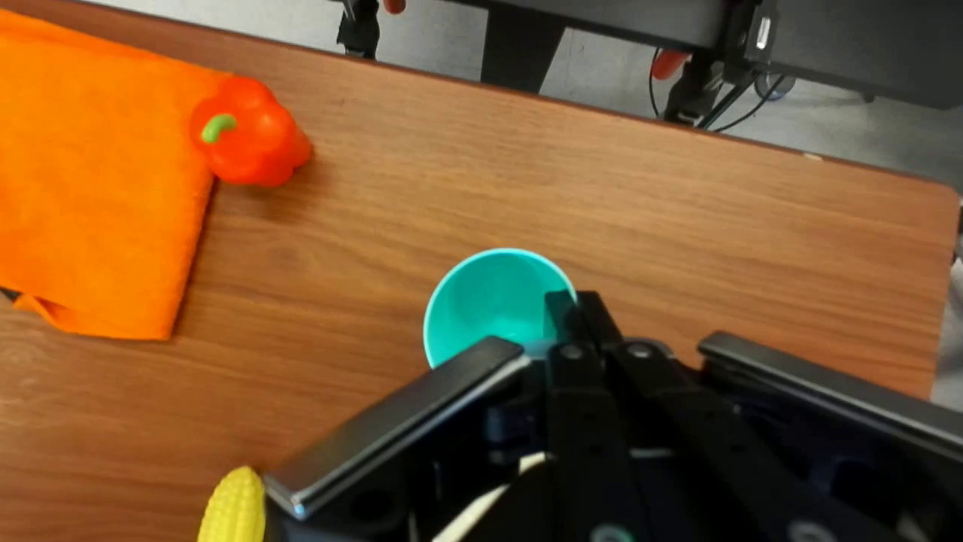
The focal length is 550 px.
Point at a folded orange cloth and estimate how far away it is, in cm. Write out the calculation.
Pixel: (98, 187)
Edges: (73, 331), (113, 43)
Apparent size = √((113 − 73)² + (331 − 43)²) = 291 px
Physical size ≈ 16.3 cm
Depth = focal length × physical size ÷ apparent size = 550 × 16.3 ÷ 291 = 30.8 cm
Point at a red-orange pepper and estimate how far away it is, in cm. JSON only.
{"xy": [251, 139], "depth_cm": 26.9}
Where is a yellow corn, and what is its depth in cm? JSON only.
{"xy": [235, 504], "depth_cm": 28.7}
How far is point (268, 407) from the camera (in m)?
0.32
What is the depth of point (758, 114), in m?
1.15
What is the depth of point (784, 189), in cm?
33.4
